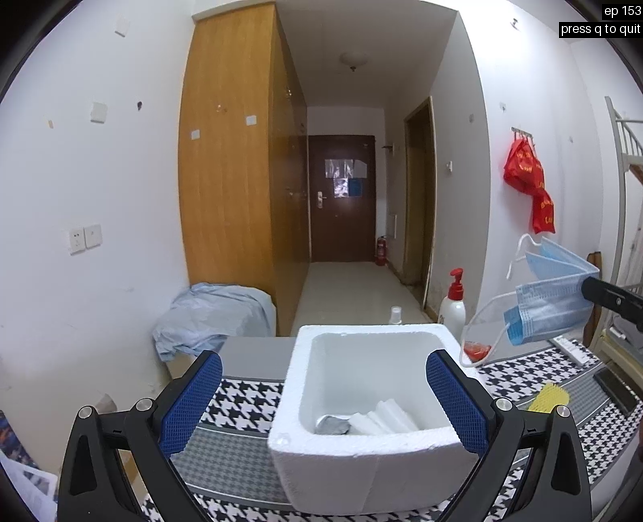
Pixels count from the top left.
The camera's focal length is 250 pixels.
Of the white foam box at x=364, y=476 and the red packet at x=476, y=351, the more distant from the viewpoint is the red packet.
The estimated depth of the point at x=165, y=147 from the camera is 1.050 m.
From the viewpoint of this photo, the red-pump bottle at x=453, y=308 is 0.373 m away.
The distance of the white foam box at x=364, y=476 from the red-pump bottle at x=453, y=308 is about 0.316 m.
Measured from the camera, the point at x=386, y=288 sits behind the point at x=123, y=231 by 2.028 m.
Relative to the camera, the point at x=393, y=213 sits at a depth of 3.334 m.
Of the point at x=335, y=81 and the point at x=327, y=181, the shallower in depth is the point at x=335, y=81.
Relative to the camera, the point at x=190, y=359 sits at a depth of 1.006 m.
